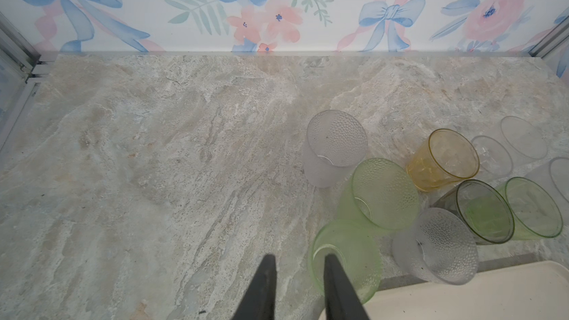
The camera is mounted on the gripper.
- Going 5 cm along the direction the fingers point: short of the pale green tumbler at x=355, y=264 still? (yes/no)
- yes
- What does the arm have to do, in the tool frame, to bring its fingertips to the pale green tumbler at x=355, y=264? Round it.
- right by 7 cm, down by 17 cm, forward by 12 cm
